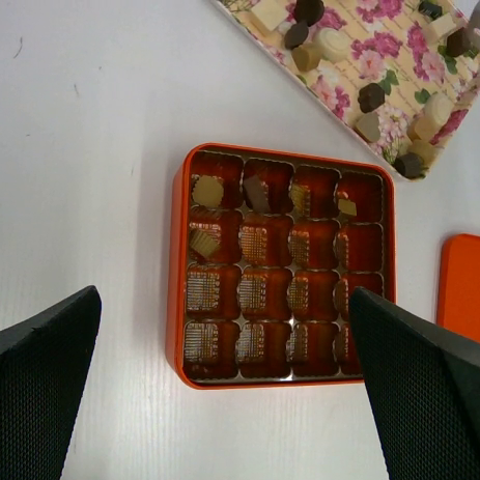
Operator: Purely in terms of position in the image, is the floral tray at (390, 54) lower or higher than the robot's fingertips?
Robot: higher
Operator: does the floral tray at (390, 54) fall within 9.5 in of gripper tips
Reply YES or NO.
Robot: NO
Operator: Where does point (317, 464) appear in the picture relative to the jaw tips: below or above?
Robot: below
